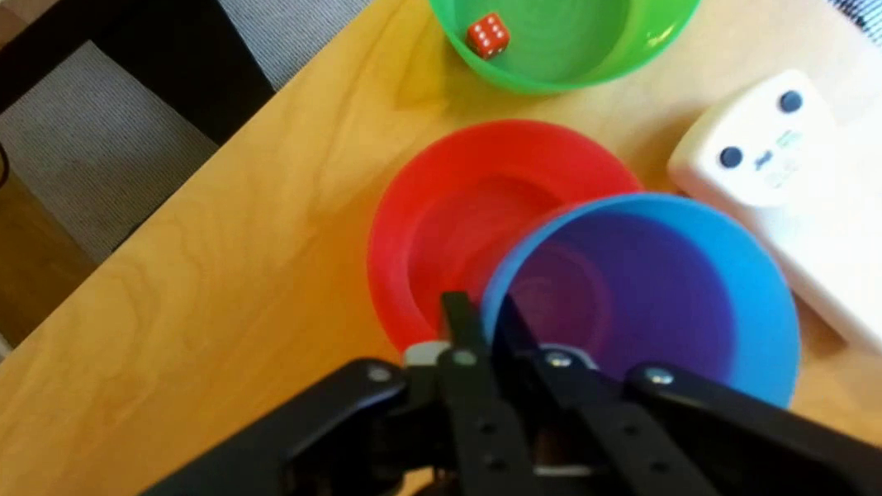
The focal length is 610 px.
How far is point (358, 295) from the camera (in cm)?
30.4
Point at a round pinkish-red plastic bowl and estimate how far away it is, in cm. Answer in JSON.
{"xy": [466, 196], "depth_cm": 29.4}
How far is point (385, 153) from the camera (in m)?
0.305
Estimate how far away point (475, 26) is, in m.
0.283
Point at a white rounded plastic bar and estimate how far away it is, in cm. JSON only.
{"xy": [781, 196], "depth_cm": 25.0}
